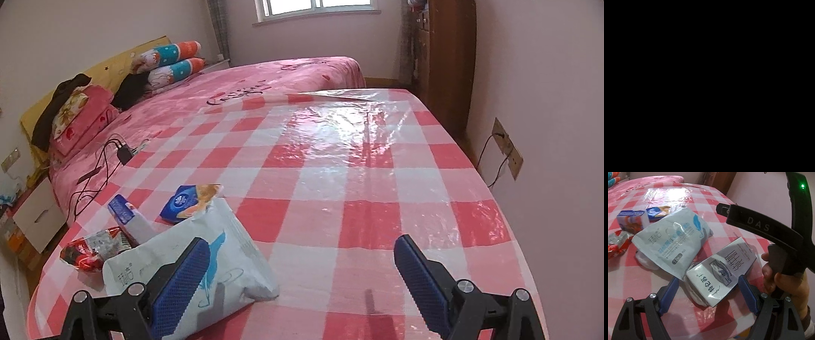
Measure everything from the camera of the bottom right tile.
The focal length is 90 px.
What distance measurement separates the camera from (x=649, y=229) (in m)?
0.104

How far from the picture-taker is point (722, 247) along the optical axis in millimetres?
192

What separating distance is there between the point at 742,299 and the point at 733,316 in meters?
0.033

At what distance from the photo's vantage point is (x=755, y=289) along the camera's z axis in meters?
0.080

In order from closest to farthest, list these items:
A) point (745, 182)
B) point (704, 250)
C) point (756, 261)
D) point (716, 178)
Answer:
point (704, 250) < point (756, 261) < point (745, 182) < point (716, 178)

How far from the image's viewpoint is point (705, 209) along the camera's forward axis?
0.268 meters

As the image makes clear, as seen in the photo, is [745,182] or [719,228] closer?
[719,228]

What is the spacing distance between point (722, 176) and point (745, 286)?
161.3cm

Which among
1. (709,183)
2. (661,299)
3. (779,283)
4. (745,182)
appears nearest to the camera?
(661,299)

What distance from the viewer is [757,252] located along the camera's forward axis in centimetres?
22.4

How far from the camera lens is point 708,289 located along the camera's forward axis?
0.094 metres

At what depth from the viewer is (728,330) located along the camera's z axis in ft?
0.341

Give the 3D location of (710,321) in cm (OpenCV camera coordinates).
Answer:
(0.0, 9.4, 10.6)

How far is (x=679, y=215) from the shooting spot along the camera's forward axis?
13.8cm

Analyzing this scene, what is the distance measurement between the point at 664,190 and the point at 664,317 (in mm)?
465

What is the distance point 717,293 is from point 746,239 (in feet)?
0.628

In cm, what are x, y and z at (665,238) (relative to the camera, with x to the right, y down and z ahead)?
(-6.5, -2.4, 11.4)

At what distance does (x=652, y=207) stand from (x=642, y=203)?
0.193 ft

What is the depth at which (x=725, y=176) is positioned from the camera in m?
1.038

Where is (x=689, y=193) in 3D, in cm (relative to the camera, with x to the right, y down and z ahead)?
(-9.4, -27.5, 32.4)

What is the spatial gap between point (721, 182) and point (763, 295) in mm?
1638

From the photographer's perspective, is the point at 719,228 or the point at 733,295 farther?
the point at 719,228

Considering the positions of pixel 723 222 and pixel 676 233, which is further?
pixel 723 222
